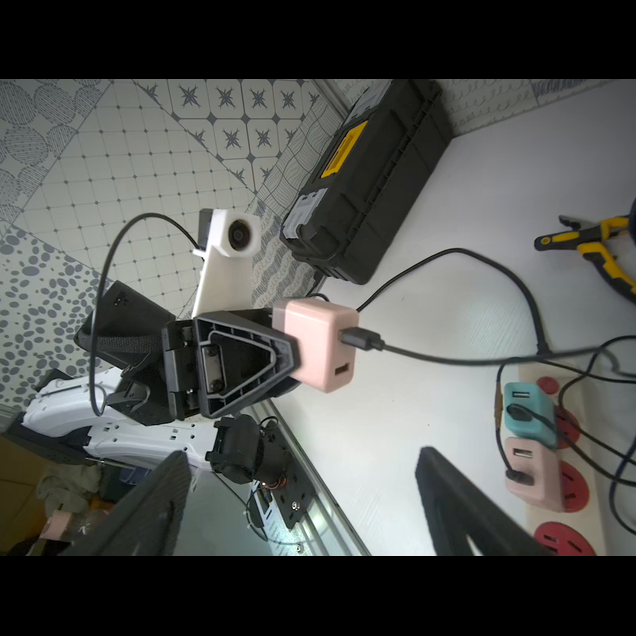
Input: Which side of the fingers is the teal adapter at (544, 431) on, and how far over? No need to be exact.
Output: 8 inches right
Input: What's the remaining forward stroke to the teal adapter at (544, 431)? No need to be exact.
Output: approx. 4 inches
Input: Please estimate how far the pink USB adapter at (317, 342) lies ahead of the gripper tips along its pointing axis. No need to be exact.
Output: approx. 2 inches
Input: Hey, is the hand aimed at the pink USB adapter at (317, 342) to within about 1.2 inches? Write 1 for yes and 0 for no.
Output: 1
